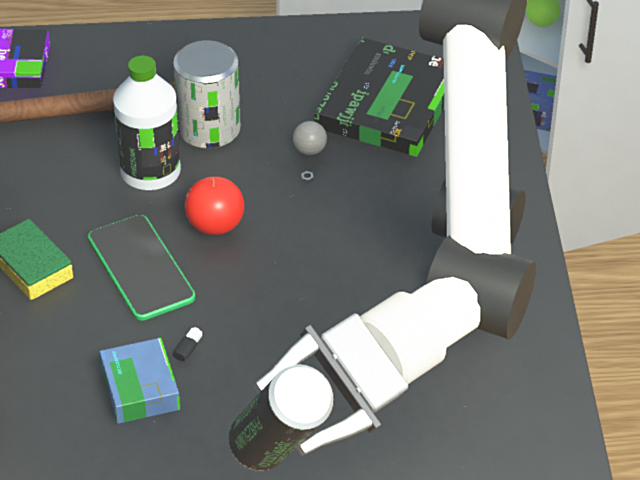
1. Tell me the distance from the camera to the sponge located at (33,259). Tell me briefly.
The depth is 2.11 m.
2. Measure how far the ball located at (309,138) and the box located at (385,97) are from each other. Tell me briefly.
That's roughly 0.12 m.
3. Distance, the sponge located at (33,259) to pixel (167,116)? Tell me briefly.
Close to 0.22 m.
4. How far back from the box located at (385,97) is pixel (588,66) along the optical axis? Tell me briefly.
Pixel (588,66) is farther by 0.86 m.
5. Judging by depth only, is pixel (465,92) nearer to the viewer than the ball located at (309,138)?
Yes.
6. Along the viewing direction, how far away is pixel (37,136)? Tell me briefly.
2.29 m or so.
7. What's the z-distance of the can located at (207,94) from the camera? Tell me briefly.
2.21 m or so.
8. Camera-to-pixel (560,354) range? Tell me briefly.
Roughly 2.05 m.
